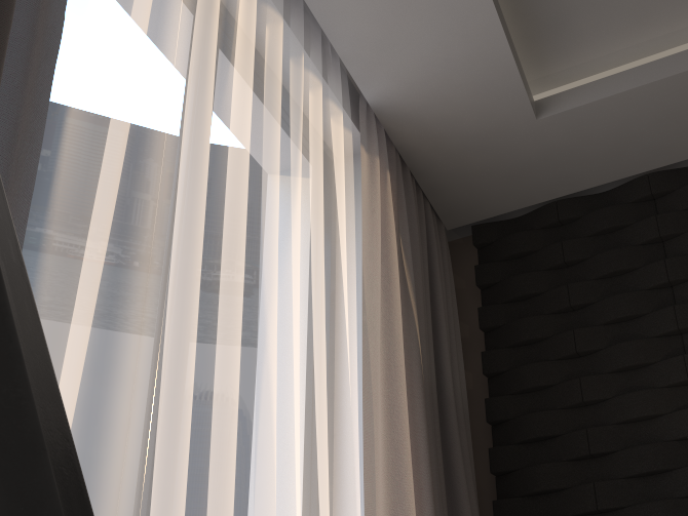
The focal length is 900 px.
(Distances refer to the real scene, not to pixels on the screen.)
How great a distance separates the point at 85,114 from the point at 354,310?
51.4 inches

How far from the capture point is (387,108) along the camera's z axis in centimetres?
323

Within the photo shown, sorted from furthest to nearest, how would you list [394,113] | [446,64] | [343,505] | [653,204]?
[653,204] > [394,113] > [446,64] > [343,505]

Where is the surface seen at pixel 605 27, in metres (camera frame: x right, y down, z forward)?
(0.92, -0.82, 3.09)

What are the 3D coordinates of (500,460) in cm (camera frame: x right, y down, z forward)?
(59, 77, 340)

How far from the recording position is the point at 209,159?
2117 millimetres

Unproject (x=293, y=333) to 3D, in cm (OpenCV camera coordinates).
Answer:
(-12, 19, 230)

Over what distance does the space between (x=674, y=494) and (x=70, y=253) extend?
2.30 m

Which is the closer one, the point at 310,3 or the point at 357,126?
the point at 310,3

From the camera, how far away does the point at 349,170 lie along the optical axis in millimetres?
3009

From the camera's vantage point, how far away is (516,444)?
3.41 meters

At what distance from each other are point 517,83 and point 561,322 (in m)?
1.00

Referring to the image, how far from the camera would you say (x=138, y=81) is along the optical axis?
1.80 metres

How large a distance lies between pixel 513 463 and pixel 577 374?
1.36 feet

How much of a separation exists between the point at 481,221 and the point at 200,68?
2169 mm

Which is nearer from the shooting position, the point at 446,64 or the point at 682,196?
the point at 446,64

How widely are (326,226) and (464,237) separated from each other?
4.63 ft

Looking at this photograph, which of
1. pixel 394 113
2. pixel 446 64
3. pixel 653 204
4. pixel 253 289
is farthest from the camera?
pixel 653 204

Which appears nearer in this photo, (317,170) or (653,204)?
(317,170)

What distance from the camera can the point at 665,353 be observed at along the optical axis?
3.24 metres

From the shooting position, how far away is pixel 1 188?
301 mm

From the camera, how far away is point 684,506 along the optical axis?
9.75 feet

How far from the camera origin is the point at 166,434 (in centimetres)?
168
